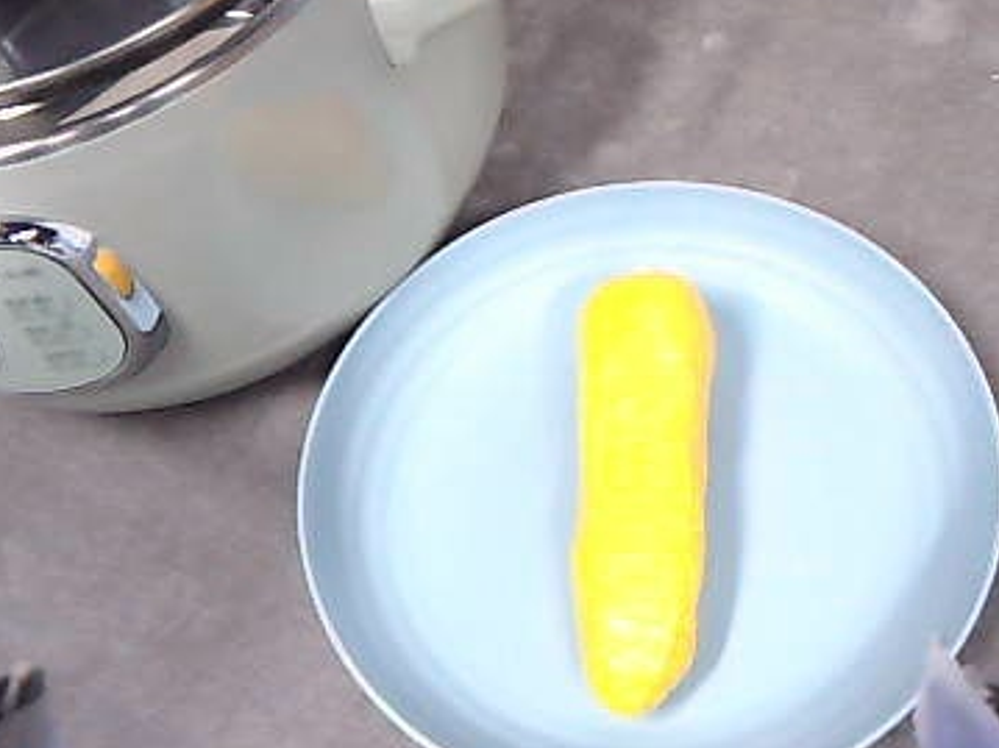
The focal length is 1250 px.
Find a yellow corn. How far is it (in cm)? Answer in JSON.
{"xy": [646, 323], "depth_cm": 36.0}
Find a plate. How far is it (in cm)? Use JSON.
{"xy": [855, 499], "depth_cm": 36.3}
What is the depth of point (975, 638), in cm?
34.5
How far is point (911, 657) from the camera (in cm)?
33.2
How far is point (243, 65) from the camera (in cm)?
30.8
